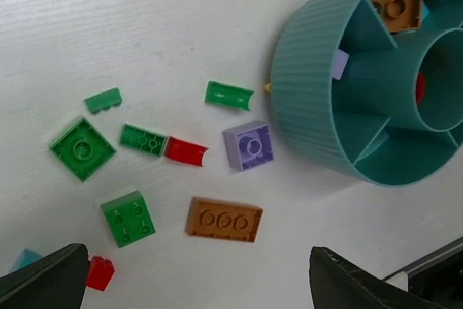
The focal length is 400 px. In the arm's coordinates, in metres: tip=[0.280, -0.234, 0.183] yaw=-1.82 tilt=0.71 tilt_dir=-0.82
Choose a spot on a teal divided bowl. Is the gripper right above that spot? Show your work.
Teal divided bowl: pixel (361, 125)
Spot straight below the gripper: (107, 170)
Error right in the image ≈ 0.165 m
Error up in the image ≈ 0.034 m
Image right, in the arm's axes = (cos(yaw), sin(yaw)) = (cos(-1.82), sin(-1.82)) = (-0.247, -0.969)
Image up, in the arm's axes = (-sin(yaw), cos(yaw)) = (0.969, -0.247)
Move = error right × image right + error up × image up = 0.165 × (-0.247, -0.969) + 0.034 × (0.969, -0.247) = (-0.008, -0.168) m
New position = tip + move = (0.280, -0.234) + (-0.008, -0.168) = (0.272, -0.402) m
Distance to move = √((-0.008)² + (-0.168)²) = 0.168 m
Lined up (within 0.02 m)? 0.168 ≥ 0.02, so no
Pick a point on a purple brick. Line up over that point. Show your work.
Purple brick: pixel (249, 144)
Spot straight below the gripper: (107, 170)
Error right in the image ≈ 0.113 m
Error up in the image ≈ 0.013 m
Image right, in the arm's axes = (cos(yaw), sin(yaw)) = (cos(-1.82), sin(-1.82)) = (-0.247, -0.969)
Image up, in the arm's axes = (-sin(yaw), cos(yaw)) = (0.969, -0.247)
Move = error right × image right + error up × image up = 0.113 × (-0.247, -0.969) + 0.013 × (0.969, -0.247) = (-0.015, -0.113) m
New position = tip + move = (0.280, -0.234) + (-0.015, -0.113) = (0.265, -0.347) m
Distance to move = √((-0.015)² + (-0.113)²) = 0.114 m
Already lined up (within 0.02 m)? 0.114 ≥ 0.02, so no
